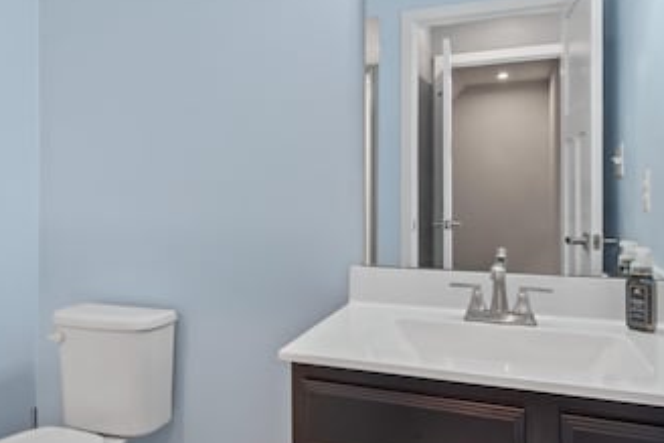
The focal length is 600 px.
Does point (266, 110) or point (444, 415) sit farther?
point (266, 110)

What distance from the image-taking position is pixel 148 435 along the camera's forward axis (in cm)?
204

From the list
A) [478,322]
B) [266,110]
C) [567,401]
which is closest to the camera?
[567,401]

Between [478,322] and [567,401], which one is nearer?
[567,401]

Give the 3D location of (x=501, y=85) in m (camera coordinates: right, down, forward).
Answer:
(0.45, -0.37, 1.66)

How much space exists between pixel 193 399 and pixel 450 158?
44.6 inches

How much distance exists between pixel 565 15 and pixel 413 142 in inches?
19.6

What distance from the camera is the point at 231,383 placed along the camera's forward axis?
6.37ft

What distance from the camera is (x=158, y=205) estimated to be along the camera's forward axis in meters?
1.98

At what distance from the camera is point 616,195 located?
5.17 feet

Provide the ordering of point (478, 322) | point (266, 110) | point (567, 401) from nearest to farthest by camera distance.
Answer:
point (567, 401)
point (478, 322)
point (266, 110)

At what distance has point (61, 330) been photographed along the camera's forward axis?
73.4 inches

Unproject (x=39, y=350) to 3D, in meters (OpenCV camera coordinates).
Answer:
(-1.11, 0.49, 2.19)

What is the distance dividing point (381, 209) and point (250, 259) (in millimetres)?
450

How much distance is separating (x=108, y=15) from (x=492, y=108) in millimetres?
1324

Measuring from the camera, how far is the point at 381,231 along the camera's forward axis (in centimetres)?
176

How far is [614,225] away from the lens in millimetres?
1587

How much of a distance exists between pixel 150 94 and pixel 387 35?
81 cm

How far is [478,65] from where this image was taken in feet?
5.51

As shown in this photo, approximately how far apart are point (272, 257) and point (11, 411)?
45.3 inches

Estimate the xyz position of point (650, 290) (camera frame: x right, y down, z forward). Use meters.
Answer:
(0.71, 0.15, 1.47)

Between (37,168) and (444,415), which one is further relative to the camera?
(37,168)

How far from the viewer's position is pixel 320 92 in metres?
1.78
